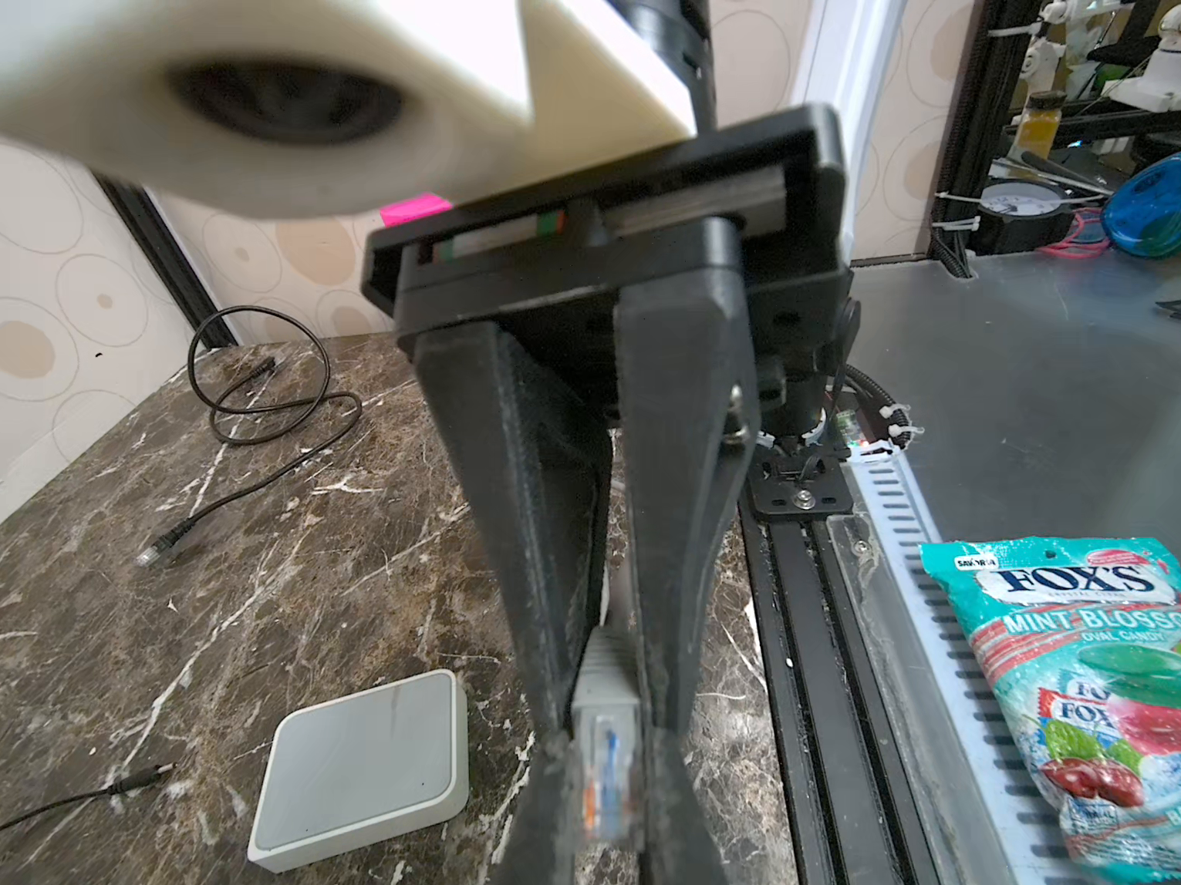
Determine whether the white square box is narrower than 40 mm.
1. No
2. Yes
1.
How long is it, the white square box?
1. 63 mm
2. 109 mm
2.
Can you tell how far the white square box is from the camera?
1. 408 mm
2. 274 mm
2.
